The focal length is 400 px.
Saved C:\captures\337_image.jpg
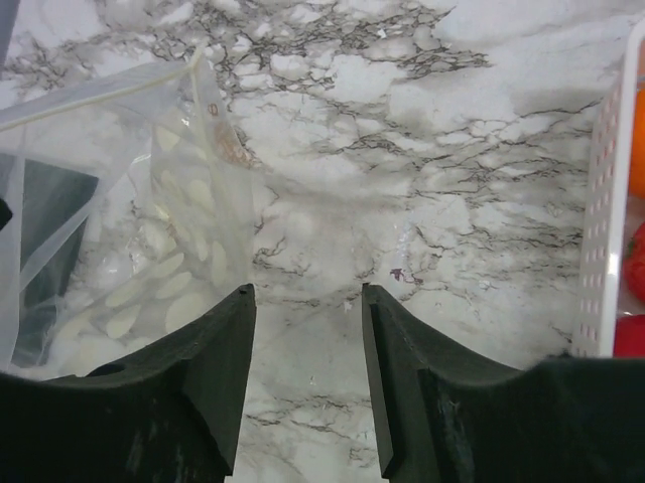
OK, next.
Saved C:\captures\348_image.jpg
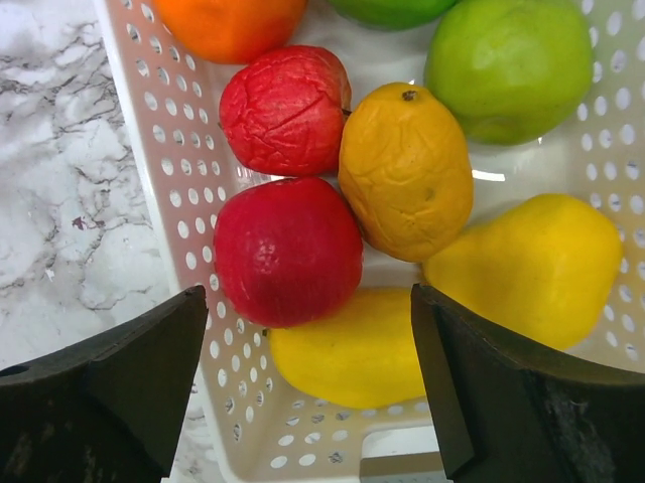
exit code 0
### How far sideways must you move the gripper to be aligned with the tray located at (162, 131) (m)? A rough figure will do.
left by 0.07

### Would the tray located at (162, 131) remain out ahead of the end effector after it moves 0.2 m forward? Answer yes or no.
no

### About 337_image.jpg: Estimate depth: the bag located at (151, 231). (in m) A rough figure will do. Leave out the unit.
0.37

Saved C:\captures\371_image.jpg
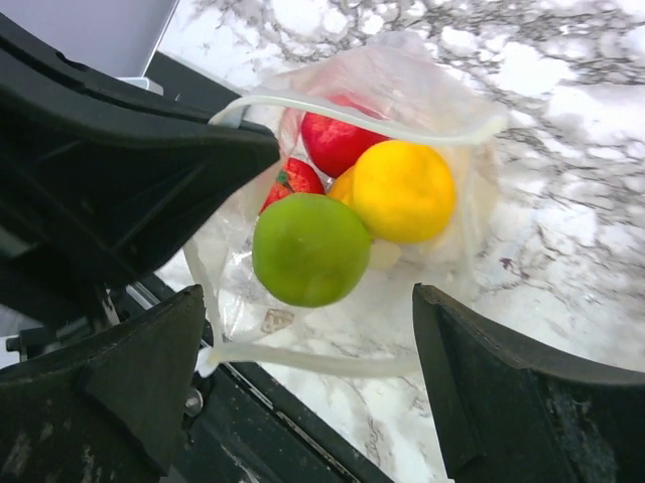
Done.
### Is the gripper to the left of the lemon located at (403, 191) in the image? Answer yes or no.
yes

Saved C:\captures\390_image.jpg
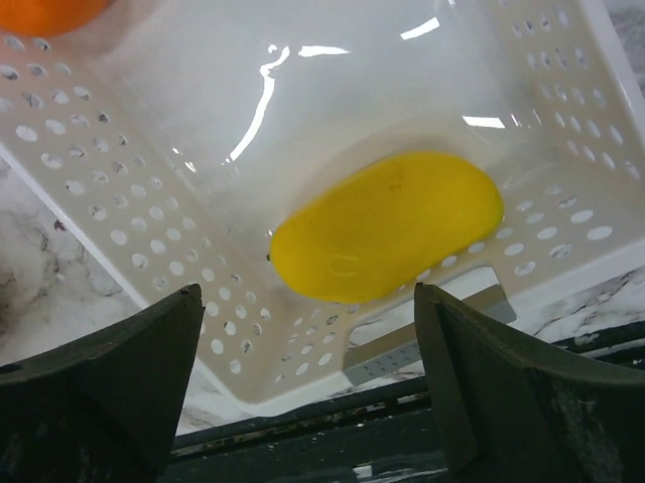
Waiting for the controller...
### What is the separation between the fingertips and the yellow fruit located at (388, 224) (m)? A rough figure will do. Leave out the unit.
0.06

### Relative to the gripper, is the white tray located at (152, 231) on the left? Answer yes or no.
yes

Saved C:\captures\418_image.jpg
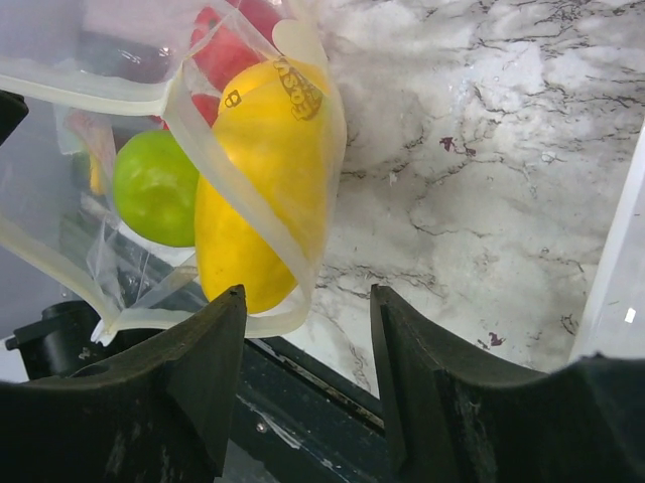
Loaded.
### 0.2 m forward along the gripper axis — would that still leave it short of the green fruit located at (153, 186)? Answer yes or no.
no

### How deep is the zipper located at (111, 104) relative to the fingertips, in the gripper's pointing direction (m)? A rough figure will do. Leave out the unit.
0.03

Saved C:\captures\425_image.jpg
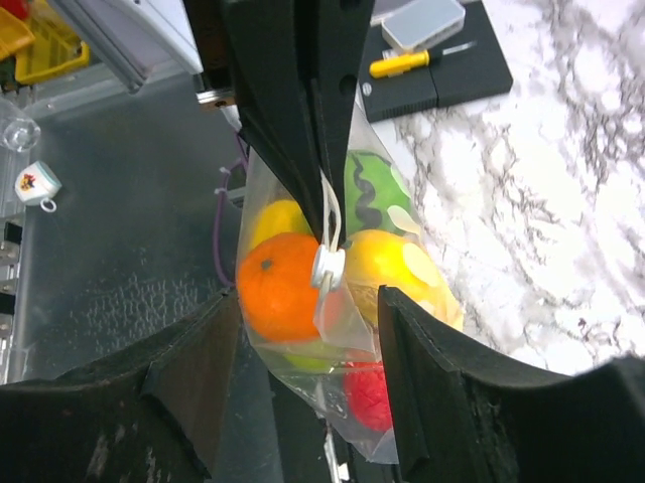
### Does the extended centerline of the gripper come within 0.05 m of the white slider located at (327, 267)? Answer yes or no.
yes

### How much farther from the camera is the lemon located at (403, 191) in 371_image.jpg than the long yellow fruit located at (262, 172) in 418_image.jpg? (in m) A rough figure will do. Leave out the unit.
0.07

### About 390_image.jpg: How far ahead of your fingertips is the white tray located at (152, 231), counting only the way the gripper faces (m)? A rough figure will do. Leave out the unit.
0.06

